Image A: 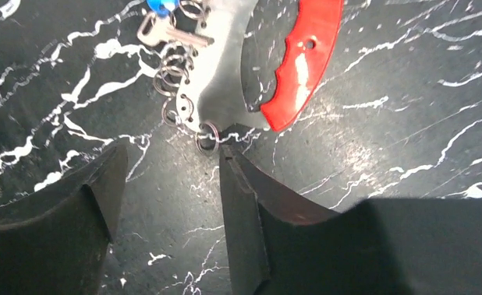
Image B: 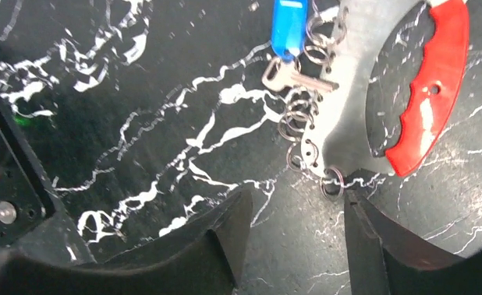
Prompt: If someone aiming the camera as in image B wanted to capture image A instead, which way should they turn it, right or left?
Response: Right.

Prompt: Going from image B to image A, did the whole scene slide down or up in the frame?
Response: Up.

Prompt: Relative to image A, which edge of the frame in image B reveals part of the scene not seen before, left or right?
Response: Left.

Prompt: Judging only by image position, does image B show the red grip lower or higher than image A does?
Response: Lower.

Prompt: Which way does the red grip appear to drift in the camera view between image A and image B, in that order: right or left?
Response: Right.

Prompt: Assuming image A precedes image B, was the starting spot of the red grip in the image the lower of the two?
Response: No.

